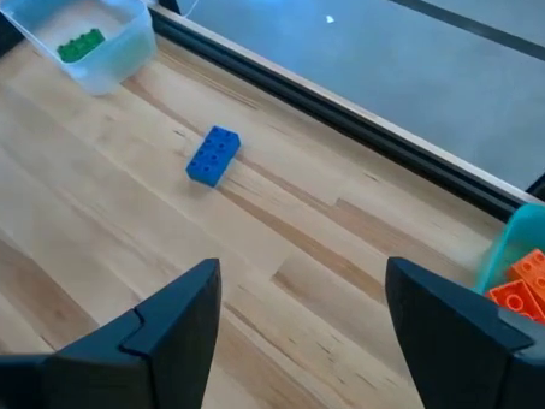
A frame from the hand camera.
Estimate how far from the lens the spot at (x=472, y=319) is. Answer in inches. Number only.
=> 2.7
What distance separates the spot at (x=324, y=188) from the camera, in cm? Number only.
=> 42.7
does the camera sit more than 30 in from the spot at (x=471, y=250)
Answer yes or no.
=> no
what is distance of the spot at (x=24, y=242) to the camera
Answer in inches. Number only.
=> 16.8
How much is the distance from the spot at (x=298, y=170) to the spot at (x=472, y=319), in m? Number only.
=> 0.375
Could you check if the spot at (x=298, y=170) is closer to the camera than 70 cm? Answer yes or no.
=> yes
